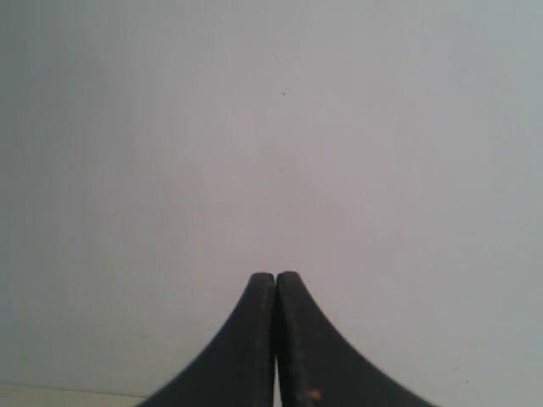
Question: distance from camera to the point at column 524, row 153, in mm? Tell me briefly.
Answer: 539 mm from the camera.

Question: Next, the distance between the point at column 385, row 18 and the point at column 132, row 321. Give it in mm. Tell me briefly.
Answer: My estimate is 633 mm.

Question: How much distance separates the camera from the point at column 473, row 263, in mm? Tell me briefly.
Answer: The camera is 585 mm from the point at column 473, row 263.

Question: Estimate the camera's range to the point at column 376, row 253. Give it in mm. Tell me briefly.
Answer: Around 614 mm.

